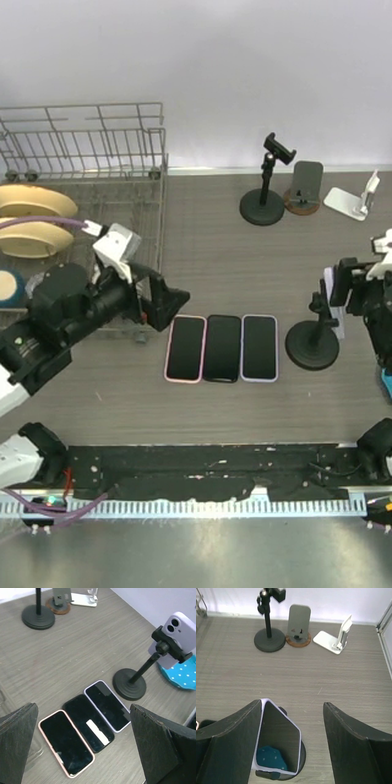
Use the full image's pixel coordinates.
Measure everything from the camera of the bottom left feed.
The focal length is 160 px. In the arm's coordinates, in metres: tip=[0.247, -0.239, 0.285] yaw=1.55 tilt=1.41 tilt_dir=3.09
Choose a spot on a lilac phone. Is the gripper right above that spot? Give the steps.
Lilac phone: at (181, 628)
Where the gripper would land: (59, 749)
Offset right in the picture ≈ 0.187 m
Offset up in the picture ≈ 0.178 m
Picture right, in the arm's axes = (cos(yaw), sin(yaw)) = (cos(1.55), sin(1.55)) = (0.021, 1.000)
Picture up, in the arm's axes = (-sin(yaw), cos(yaw)) = (-1.000, 0.021)
Move = offset right × picture right + offset up × picture up = 0.187 × (0.021, 1.000) + 0.178 × (-1.000, 0.021) = (-0.174, 0.191) m
Goal = tip + move = (0.247, -0.239) + (-0.174, 0.191) = (0.073, -0.048) m
Length of the move = √((-0.174)² + 0.191²) = 0.258 m
Lined up (within 0.02 m)? 0.258 ≥ 0.02, so no
